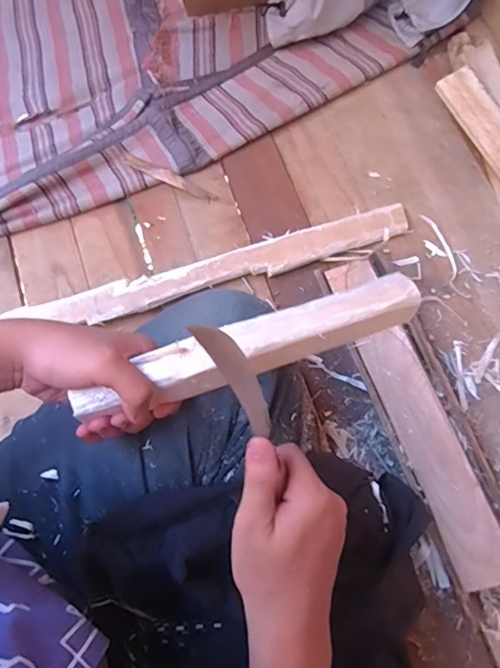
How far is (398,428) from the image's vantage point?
0.564 m

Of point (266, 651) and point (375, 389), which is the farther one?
point (375, 389)

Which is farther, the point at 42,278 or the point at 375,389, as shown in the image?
the point at 42,278

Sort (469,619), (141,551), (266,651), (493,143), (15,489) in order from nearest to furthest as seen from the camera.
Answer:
(266,651), (141,551), (15,489), (469,619), (493,143)

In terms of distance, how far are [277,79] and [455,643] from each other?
0.777m

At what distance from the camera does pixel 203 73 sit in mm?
743

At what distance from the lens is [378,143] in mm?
714

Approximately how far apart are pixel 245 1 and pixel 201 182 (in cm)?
33.6

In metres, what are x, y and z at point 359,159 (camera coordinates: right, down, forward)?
(0.162, -0.259, 0.708)

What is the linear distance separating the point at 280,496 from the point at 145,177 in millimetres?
535

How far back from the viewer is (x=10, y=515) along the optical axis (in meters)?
0.405

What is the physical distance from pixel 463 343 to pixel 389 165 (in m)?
0.279

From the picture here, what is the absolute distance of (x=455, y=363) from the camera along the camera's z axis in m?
0.621

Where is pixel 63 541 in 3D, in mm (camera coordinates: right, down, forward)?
(-152, 168, 398)

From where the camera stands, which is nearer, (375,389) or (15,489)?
(15,489)

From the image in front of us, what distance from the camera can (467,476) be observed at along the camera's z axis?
0.525 meters

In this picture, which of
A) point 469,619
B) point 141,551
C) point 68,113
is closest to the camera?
point 141,551

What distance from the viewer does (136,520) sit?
379 millimetres

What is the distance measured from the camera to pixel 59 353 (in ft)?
1.016

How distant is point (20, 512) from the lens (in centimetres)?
40.5

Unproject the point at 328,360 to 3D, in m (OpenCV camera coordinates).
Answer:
(0.101, 0.033, 0.630)

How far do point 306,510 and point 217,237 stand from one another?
0.453 m

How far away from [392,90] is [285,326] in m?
0.577
